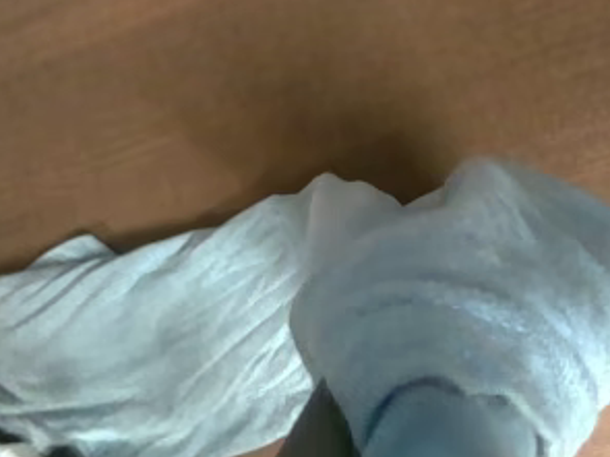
Query: Tell me whether the surface at (x=154, y=102) is closer to the camera than the surface at (x=567, y=56). Answer yes or no.
Result: no
Query: I'd like the distance from the camera to the surface at (x=207, y=342). Tell me briefly.
Result: 497 mm from the camera.
Query: Distance of the surface at (x=474, y=79) from camera < 1000 mm? Answer yes or no.
Result: yes
Query: The surface at (x=193, y=404) is how far from the camera? Tell me briefly.
Result: Depth: 500 mm.
Query: Find the distance between the surface at (x=149, y=300) and the camera. Tell me briefly.
Result: 511 mm, roughly.
Query: How far are the surface at (x=567, y=56) and the surface at (x=207, y=342) from each other? Tell me briefly.
Result: I get 322 mm.
Query: The surface at (x=180, y=11) — depth? Tell me briefly.
Result: That's 510 mm.
